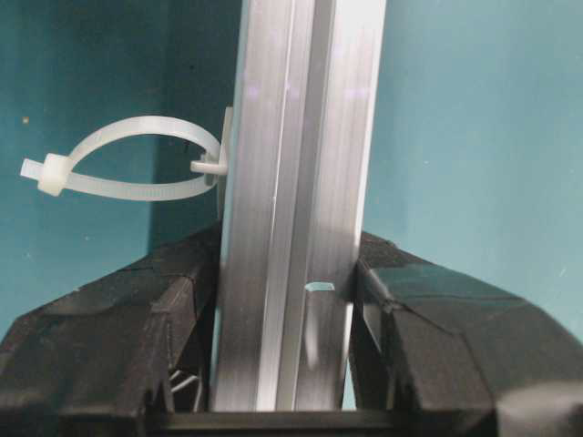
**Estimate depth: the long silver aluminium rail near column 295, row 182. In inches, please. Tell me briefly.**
Maybe 4.4 in.

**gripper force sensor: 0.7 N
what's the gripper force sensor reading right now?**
the gripper force sensor reads 0.7 N.

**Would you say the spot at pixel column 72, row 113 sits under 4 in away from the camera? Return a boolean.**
False

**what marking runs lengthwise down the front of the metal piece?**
a long straight groove

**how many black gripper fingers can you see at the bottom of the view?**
there are two gripper fingers in view.

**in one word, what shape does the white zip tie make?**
loop

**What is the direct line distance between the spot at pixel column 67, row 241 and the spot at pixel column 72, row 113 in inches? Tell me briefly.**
The distance is about 1.6 in.

